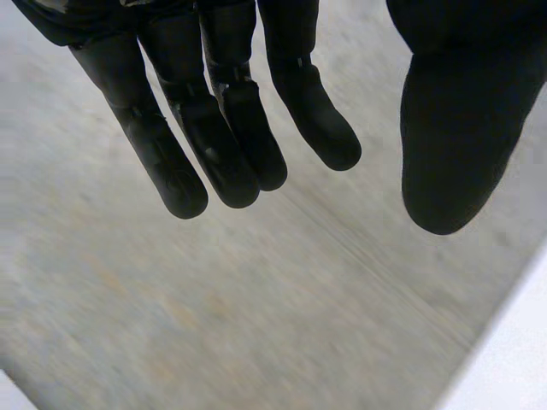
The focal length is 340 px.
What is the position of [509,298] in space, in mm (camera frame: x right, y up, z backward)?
(449, -173, -633)

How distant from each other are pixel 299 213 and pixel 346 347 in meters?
0.260

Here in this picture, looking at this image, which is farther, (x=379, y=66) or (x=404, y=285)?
(x=379, y=66)

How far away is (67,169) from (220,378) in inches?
19.61

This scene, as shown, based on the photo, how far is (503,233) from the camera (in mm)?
666

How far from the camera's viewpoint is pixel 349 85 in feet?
2.407

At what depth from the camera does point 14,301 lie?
0.600 meters

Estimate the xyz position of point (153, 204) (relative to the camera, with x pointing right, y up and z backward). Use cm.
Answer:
(-23.5, 0.6, -65.1)

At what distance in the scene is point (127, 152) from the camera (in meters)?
0.673

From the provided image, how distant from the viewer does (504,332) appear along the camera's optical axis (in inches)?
22.80

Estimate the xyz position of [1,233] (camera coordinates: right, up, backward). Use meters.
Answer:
(-0.515, -0.049, -0.627)

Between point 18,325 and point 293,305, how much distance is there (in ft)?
1.614

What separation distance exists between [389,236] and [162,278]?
44.0 centimetres

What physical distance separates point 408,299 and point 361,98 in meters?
0.427

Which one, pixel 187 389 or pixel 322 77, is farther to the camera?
pixel 322 77

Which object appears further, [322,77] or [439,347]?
[322,77]

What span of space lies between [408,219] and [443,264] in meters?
0.108

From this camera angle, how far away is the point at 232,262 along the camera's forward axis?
0.633 m

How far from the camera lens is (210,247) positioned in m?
0.638

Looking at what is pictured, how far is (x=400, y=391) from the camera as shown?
0.590 m

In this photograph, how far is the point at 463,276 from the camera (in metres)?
0.644
